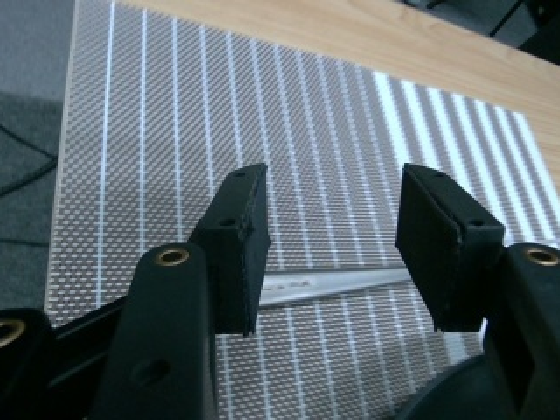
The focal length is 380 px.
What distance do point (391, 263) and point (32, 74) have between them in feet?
3.022

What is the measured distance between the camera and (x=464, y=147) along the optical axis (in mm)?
234

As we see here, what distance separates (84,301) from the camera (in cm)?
12.1

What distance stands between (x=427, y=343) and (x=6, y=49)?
3.281 feet

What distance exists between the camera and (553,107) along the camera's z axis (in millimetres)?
315

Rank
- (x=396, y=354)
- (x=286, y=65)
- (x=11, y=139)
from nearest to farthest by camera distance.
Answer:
(x=396, y=354), (x=286, y=65), (x=11, y=139)

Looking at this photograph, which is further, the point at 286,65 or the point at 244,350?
the point at 286,65

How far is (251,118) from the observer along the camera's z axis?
0.573 feet

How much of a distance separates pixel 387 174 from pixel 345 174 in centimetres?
2.7

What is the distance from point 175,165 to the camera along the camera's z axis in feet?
0.494

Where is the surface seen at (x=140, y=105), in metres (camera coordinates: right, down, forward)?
(-0.055, -0.041, 0.155)

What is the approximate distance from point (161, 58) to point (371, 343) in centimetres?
15.0

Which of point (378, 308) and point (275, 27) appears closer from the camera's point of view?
point (378, 308)

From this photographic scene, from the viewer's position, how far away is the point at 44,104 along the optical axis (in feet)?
2.670

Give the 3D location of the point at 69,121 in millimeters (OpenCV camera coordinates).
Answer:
(-75, -32, 142)

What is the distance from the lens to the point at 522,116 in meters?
0.284

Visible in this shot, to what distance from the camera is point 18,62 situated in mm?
831

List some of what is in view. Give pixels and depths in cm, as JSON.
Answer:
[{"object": "fork handle", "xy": [335, 286], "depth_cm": 15.6}]
